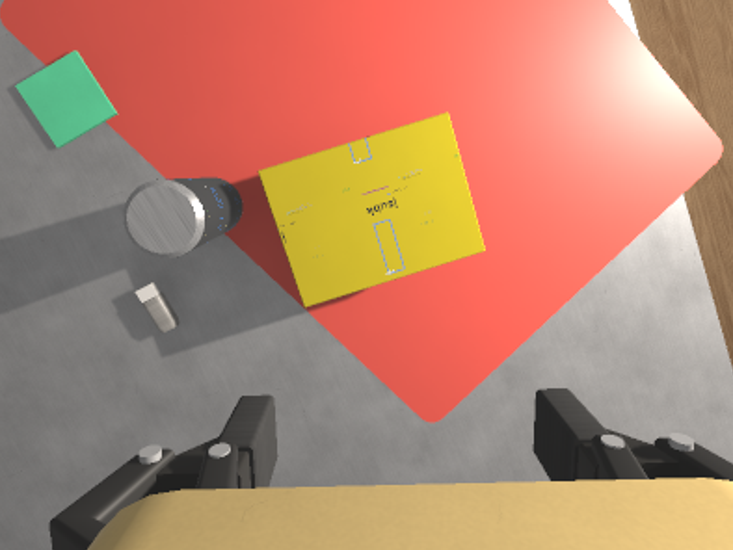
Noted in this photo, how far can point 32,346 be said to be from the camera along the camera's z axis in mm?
454

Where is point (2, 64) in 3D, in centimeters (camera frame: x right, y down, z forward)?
(-32.1, -18.7, 39.7)

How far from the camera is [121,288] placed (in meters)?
0.447

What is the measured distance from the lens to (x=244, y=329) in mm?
463

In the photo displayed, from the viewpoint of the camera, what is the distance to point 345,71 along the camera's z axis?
415 mm

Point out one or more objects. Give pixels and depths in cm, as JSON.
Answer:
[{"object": "can", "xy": [181, 214], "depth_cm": 30.4}, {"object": "plug", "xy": [159, 307], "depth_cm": 43.7}, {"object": "tile", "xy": [66, 99], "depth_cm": 40.2}, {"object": "box", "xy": [373, 209], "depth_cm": 37.3}]

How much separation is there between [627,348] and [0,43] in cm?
66.3

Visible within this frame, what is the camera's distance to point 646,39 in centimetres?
123.8

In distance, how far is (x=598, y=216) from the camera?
0.459 metres

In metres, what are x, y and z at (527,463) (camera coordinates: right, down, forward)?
(0.172, 0.201, 0.514)

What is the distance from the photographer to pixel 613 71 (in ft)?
1.408

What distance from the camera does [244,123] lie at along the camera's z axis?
1.378 feet
